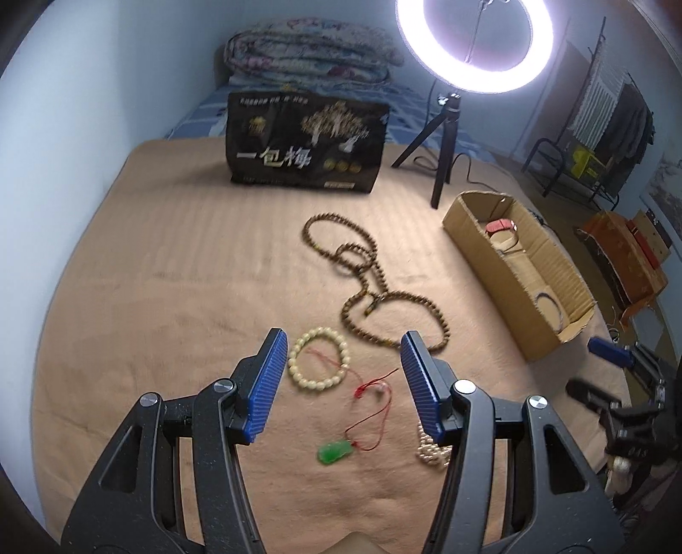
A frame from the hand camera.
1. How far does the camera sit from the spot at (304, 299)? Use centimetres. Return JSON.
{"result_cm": 27}
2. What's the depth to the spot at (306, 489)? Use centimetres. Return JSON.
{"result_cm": 16}
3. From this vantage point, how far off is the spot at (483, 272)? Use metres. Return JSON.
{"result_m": 0.32}
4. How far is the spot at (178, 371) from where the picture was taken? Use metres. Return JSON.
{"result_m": 0.20}
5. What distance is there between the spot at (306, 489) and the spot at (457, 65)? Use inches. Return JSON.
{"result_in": 22}
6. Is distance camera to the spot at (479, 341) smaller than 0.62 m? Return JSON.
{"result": true}
